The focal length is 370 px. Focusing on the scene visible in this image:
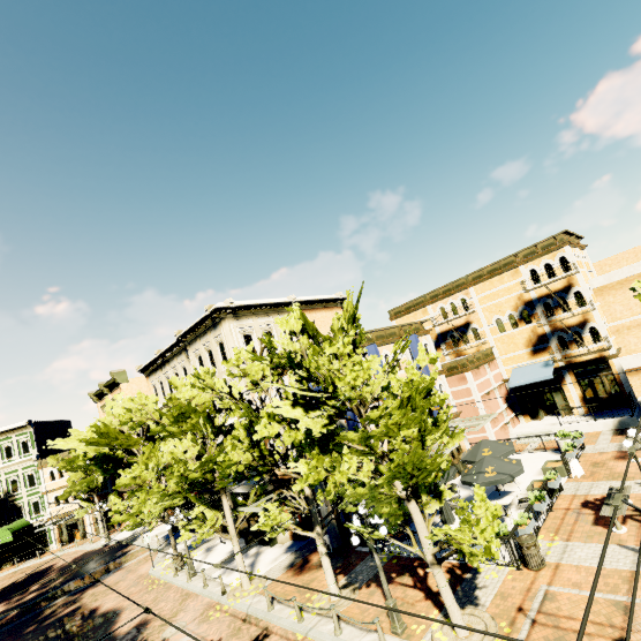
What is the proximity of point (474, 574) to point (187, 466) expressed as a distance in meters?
11.8

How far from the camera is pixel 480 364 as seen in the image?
25.9 metres

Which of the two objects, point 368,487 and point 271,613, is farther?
point 271,613

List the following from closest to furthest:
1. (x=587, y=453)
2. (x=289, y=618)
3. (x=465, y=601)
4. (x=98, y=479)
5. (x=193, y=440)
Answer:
(x=465, y=601), (x=289, y=618), (x=193, y=440), (x=587, y=453), (x=98, y=479)

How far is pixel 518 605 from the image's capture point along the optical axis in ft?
33.5

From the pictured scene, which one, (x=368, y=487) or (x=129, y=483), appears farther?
(x=129, y=483)

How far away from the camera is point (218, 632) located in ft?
47.5

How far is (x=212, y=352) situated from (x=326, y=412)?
14499 millimetres

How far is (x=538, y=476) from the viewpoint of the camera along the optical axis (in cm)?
1804

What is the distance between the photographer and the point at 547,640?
28.8 feet

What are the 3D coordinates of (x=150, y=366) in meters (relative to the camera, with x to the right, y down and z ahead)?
(-14.39, 3.97, 32.20)

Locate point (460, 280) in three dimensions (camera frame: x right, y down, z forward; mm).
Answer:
(11388, -3137, 29286)

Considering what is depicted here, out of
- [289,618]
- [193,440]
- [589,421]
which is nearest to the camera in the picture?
[289,618]

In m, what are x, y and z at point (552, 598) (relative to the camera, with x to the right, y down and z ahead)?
(6.60, 7.91, 10.00)

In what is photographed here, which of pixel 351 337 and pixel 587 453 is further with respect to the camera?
pixel 587 453

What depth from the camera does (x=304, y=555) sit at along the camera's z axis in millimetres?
18357

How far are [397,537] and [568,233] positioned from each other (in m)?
22.6

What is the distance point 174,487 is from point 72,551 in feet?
108

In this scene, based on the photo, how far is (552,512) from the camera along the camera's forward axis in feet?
47.3

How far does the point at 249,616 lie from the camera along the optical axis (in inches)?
584

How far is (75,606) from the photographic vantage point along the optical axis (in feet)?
73.7

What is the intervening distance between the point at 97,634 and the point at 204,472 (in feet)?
32.5

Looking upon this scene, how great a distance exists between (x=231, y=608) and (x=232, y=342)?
1303cm
